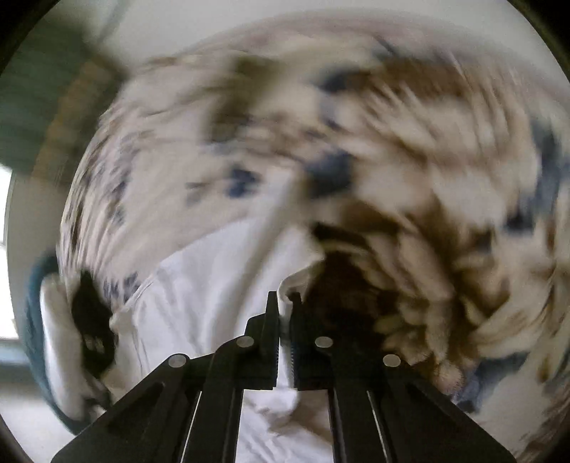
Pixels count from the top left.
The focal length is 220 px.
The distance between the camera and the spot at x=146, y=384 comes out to 48 millimeters.
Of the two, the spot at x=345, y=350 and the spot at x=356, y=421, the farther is the spot at x=345, y=350.
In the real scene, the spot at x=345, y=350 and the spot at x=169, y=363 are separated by 59 millimeters, point to point.
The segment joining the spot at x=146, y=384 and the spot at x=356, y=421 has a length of 60 millimeters.
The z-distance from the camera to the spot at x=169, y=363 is 59 millimeters.
